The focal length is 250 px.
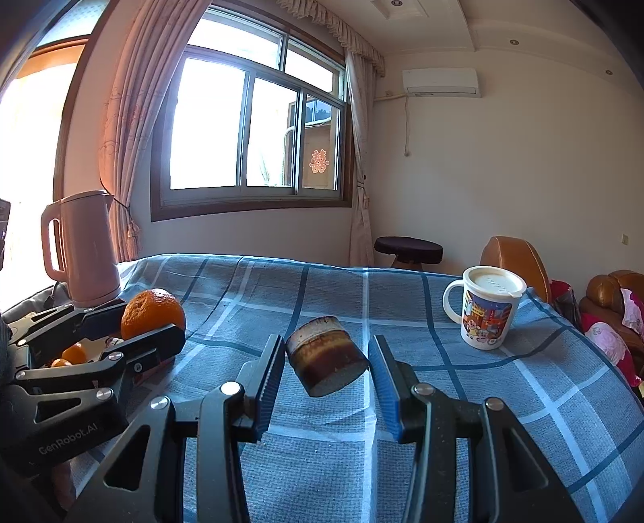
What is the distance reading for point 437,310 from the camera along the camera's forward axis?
36.4 centimetres

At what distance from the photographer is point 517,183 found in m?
1.586

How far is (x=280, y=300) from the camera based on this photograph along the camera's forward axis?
0.390 metres

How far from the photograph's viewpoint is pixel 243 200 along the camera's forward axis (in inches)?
56.38

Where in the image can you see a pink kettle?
(83, 250)

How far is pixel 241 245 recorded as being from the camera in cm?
147.2

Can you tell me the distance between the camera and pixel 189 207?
113.6 cm

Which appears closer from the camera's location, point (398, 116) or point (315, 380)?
point (315, 380)

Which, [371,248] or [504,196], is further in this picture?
[371,248]

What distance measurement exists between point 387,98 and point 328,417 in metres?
2.831

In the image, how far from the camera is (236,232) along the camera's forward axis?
1.421m

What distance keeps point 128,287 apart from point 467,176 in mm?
2468

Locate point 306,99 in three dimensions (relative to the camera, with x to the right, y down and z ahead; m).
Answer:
(-0.149, -1.441, 1.631)

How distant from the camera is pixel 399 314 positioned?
0.367 m

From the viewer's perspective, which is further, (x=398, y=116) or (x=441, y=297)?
(x=398, y=116)

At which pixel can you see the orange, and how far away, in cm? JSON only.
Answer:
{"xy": [153, 312], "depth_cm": 11.7}

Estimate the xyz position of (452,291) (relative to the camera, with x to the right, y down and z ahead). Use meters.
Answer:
(0.197, 0.022, 0.346)

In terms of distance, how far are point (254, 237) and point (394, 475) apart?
156.0 centimetres

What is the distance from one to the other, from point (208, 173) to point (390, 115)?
1955 millimetres
